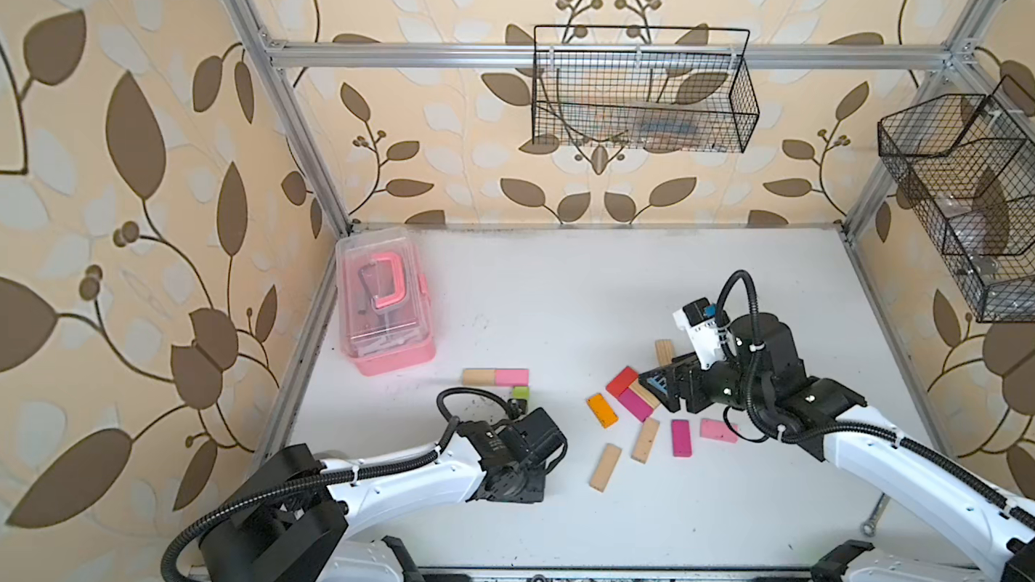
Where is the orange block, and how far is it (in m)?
(606, 417), 0.932 m
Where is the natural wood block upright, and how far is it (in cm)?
(648, 431), 91.7 cm
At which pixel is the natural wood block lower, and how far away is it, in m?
(609, 455), 0.890 m
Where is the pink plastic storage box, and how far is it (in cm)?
(384, 294), 96.0 cm
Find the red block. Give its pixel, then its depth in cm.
(617, 385), 96.8 cm
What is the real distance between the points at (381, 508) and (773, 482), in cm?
64.4
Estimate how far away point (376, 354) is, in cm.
95.3
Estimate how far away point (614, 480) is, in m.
0.87
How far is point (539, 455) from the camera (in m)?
0.69
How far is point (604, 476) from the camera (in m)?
0.87
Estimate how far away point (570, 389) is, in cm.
96.6
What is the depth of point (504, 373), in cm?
98.5
